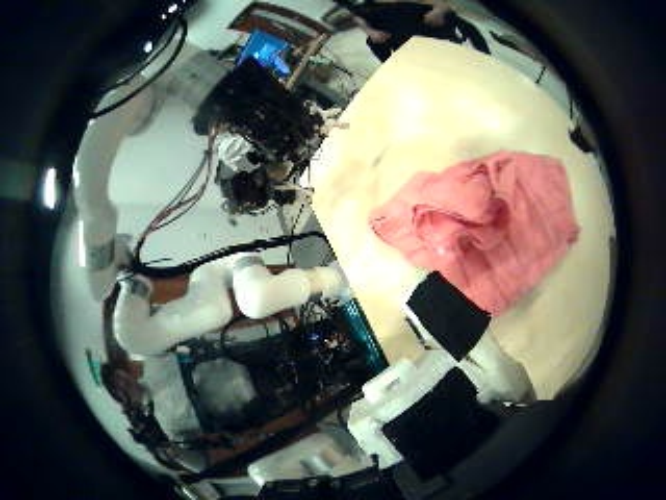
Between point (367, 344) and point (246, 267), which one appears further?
point (367, 344)

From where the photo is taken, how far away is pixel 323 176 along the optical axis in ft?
1.691

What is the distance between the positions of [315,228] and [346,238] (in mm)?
399

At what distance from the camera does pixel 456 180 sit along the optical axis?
20.3 centimetres

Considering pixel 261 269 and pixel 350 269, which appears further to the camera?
pixel 350 269

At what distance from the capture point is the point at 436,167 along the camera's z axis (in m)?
0.254

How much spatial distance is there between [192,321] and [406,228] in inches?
17.90

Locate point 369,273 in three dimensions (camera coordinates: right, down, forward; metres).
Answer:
(0.105, 0.070, 0.381)

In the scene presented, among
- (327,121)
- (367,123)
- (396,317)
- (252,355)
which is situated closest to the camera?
(327,121)

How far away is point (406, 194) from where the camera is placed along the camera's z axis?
281 millimetres

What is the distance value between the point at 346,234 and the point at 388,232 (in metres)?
0.151

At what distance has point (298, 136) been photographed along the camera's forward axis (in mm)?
192

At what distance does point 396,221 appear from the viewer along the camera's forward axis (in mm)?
286

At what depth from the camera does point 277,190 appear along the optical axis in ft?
0.787

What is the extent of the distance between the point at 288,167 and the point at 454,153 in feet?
1.032

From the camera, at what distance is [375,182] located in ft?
1.197

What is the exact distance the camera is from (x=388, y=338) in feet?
1.083

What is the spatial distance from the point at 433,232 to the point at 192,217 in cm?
206.5

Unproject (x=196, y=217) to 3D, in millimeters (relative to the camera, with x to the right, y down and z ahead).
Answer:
(-1470, -315, 1429)

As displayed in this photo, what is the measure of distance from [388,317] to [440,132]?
428 millimetres

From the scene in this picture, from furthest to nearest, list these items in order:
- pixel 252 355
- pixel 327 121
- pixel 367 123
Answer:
pixel 252 355 > pixel 367 123 > pixel 327 121

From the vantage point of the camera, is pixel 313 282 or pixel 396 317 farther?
pixel 313 282

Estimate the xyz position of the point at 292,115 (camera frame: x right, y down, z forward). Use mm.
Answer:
(-46, -171, 166)
